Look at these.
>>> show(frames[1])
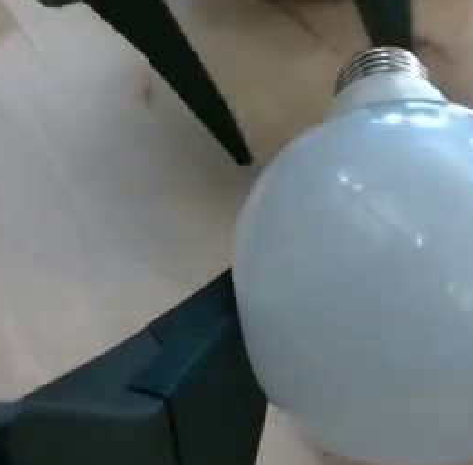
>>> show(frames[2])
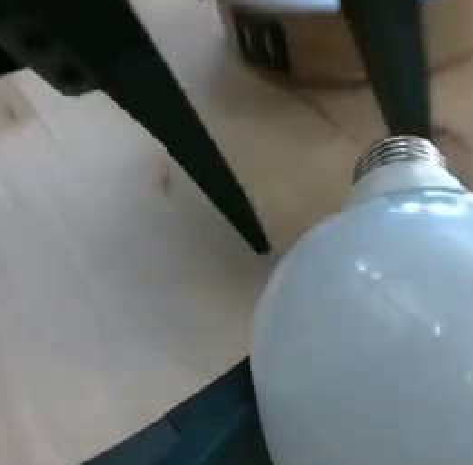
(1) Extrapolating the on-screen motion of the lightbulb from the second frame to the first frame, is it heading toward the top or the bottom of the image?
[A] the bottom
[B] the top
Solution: [B]
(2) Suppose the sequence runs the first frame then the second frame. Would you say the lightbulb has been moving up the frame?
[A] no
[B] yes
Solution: [A]
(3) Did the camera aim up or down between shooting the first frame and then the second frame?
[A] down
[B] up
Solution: [B]
